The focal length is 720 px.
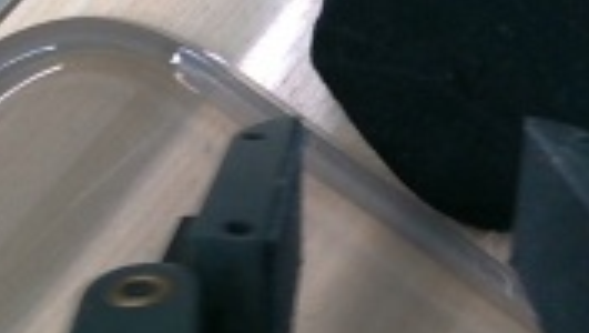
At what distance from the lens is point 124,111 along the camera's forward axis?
142mm

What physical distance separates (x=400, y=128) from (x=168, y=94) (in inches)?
1.78

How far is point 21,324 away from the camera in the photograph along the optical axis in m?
0.13

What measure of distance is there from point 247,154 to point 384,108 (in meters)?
0.05

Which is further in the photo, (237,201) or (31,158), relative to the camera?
(31,158)

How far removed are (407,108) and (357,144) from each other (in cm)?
1.2

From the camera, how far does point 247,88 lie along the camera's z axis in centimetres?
14.1

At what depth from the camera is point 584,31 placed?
0.14 metres

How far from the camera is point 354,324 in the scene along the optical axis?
0.13 m

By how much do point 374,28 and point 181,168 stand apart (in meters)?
0.05

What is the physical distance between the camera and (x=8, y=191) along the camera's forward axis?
139mm

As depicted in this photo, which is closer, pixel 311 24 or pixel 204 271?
pixel 204 271

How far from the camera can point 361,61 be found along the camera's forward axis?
0.14m

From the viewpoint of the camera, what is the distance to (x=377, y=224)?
0.436 feet

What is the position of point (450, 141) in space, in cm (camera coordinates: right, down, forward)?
(3.0, -0.5, 13.4)

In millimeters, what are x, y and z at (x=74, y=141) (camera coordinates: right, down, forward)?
(-41, -5, 141)

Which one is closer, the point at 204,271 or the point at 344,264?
the point at 204,271

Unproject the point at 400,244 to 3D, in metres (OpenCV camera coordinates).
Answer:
(0.020, 0.014, 0.132)

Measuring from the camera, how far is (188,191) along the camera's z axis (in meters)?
0.14

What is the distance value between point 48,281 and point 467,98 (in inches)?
3.31

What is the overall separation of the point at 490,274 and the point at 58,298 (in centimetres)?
7.8
